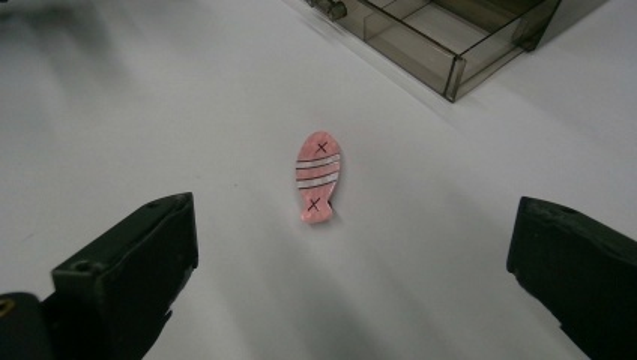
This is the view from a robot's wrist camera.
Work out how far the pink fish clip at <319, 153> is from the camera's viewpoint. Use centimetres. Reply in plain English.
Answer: The z-distance from the camera to the pink fish clip at <319, 153> is 17.4 centimeters.
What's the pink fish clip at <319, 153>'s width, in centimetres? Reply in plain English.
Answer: The span of the pink fish clip at <319, 153> from edge to edge is 2.1 centimeters.
